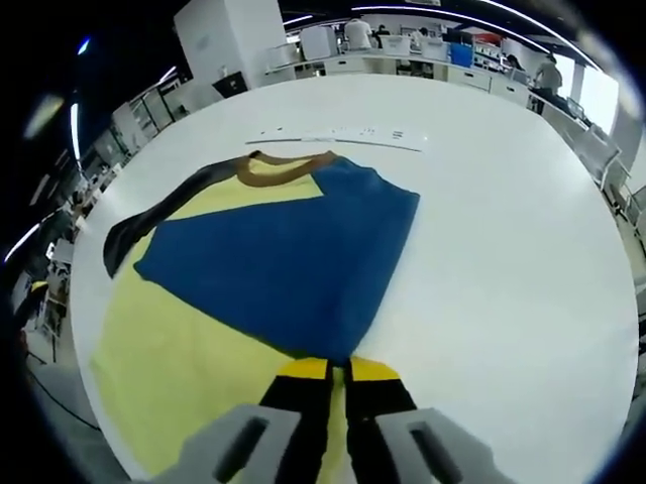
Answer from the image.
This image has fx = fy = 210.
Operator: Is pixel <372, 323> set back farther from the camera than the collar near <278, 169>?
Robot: no
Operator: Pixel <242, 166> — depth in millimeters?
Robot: around 255 mm
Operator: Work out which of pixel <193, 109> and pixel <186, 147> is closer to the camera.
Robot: pixel <186, 147>
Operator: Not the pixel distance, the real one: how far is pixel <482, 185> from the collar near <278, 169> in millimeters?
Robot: around 237 mm
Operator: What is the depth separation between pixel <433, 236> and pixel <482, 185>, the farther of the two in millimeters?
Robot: around 24 mm
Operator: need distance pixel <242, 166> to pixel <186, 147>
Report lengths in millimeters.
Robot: around 400 mm
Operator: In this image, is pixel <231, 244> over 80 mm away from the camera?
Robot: yes
